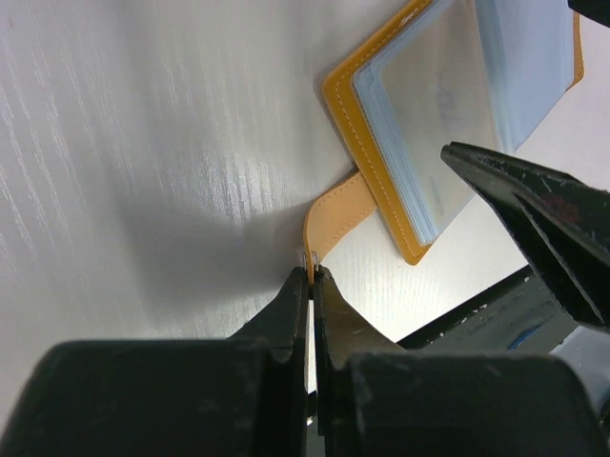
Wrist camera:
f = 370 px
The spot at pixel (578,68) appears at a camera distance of 219 mm.
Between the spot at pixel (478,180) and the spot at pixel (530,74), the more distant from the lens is the spot at pixel (530,74).
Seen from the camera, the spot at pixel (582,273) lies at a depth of 115 mm.
